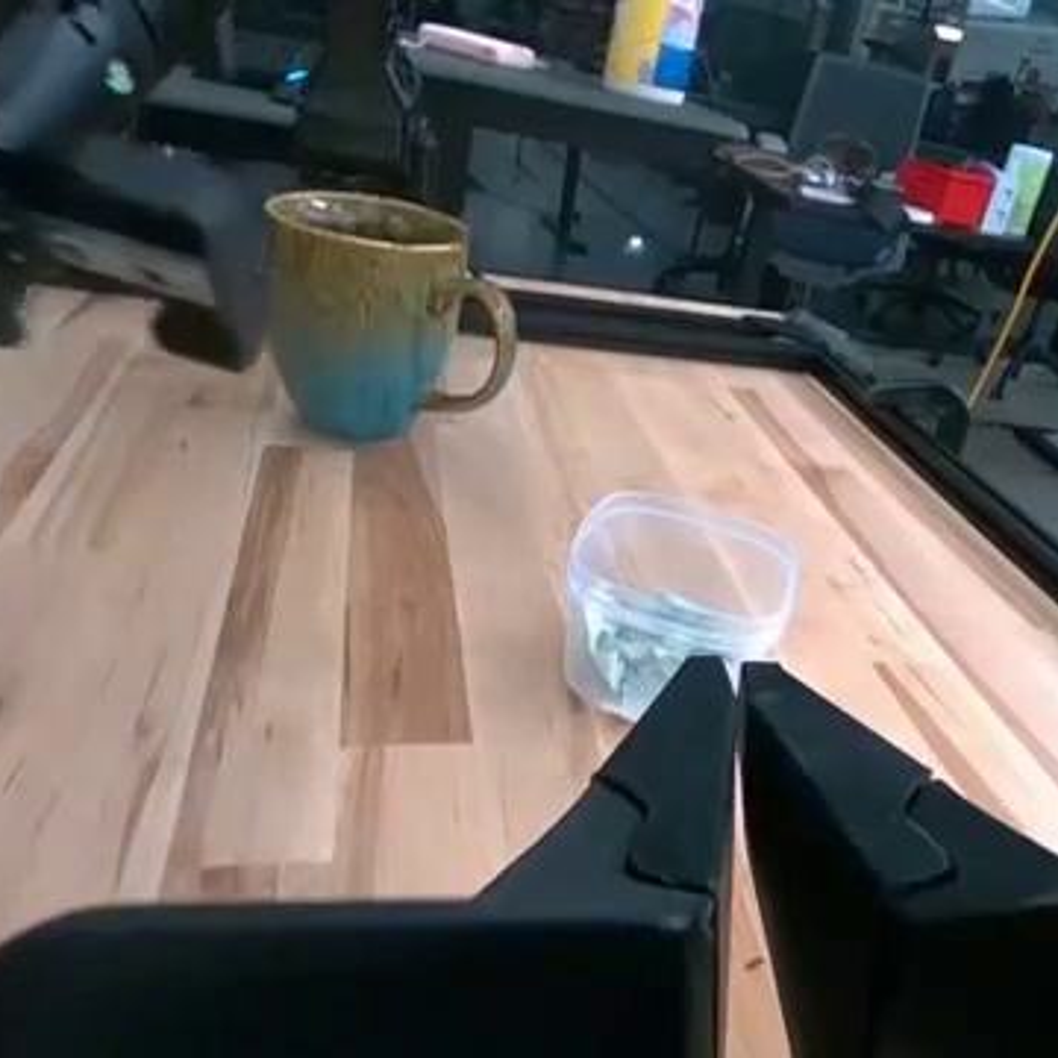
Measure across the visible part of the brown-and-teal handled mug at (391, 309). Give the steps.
True size ~ 13.0 cm
Opposite edges: (389, 202), (394, 437)
Size in the image = sqrt((394 - 389)**2 + (437 - 202)**2) = 235 px
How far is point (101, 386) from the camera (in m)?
0.513
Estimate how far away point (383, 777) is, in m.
0.304
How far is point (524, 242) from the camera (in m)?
3.533
